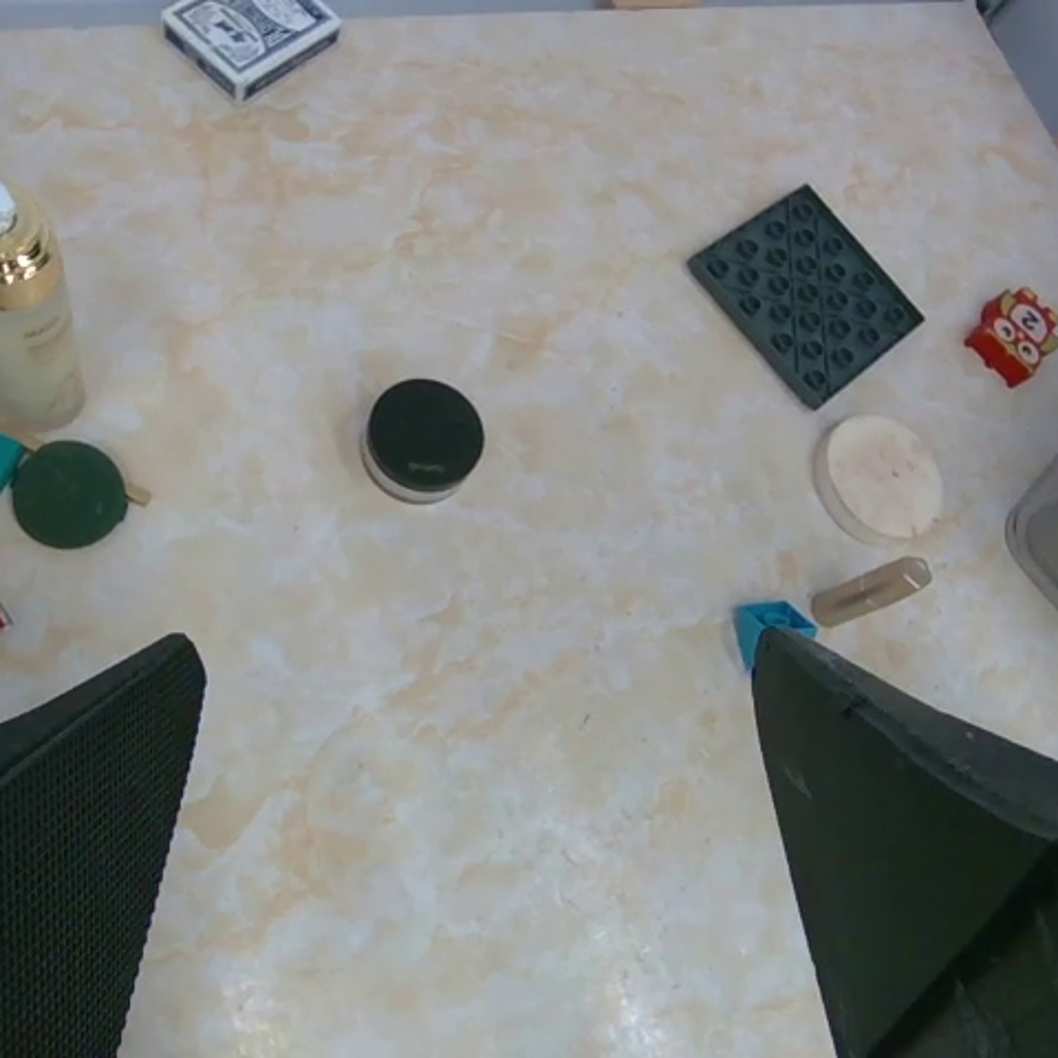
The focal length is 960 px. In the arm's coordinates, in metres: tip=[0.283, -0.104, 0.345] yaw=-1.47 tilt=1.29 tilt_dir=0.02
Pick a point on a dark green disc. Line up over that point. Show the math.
Dark green disc: pixel (67, 483)
Going straight down, the gripper lands at: (288, 843)
Error right in the picture ≈ -0.120 m
Error up in the picture ≈ 0.160 m
Picture right, in the arm's axes = (cos(yaw), sin(yaw)) = (cos(-1.47), sin(-1.47)) = (0.101, -0.995)
Picture up, in the arm's axes = (-sin(yaw), cos(yaw)) = (0.995, 0.101)
Move = error right · picture right + error up · picture up = -0.120 · (0.101, -0.995) + 0.160 · (0.995, 0.101) = (0.147, 0.136) m
Goal = tip + move = (0.283, -0.104) + (0.147, 0.136) = (0.430, 0.032) m
Distance to move = √(0.147² + 0.136²) = 0.200 m
Lined up before the move (within 0.02 m)? 0.200 ≥ 0.02, so no
